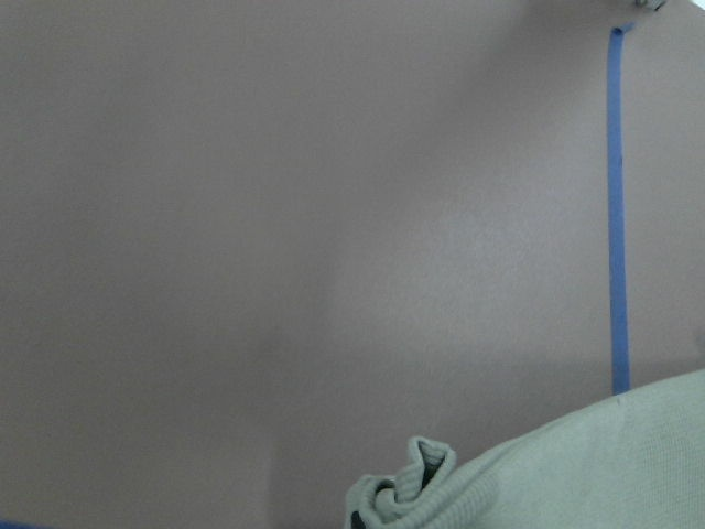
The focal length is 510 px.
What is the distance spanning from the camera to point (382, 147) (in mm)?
275

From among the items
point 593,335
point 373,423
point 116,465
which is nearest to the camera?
point 116,465

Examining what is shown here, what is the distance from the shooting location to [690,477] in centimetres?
22.1

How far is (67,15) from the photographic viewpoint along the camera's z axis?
0.850 ft

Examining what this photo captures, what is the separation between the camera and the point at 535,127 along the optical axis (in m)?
0.304

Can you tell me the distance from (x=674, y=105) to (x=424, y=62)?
0.578 ft

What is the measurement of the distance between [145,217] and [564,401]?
21.2 centimetres

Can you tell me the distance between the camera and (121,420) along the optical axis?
20.2 cm

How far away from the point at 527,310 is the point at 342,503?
127 millimetres

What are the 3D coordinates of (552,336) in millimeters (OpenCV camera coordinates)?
(99, 34, 254)

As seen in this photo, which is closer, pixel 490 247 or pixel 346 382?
pixel 346 382

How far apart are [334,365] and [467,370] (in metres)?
0.062

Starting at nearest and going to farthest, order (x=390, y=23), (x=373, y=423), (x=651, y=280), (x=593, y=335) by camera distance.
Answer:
1. (x=373, y=423)
2. (x=593, y=335)
3. (x=651, y=280)
4. (x=390, y=23)

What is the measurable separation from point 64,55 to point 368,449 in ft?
0.777

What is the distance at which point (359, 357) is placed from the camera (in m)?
0.231

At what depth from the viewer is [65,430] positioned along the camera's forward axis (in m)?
0.196

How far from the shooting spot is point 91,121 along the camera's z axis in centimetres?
24.2

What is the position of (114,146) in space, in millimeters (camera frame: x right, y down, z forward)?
(-112, -57, 241)

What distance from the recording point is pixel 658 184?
310mm

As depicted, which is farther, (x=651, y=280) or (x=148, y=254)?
(x=651, y=280)

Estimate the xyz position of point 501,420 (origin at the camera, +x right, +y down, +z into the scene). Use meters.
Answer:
(0.067, 0.069, 0.232)

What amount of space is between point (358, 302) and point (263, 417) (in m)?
0.067

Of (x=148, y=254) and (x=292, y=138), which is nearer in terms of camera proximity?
(x=148, y=254)
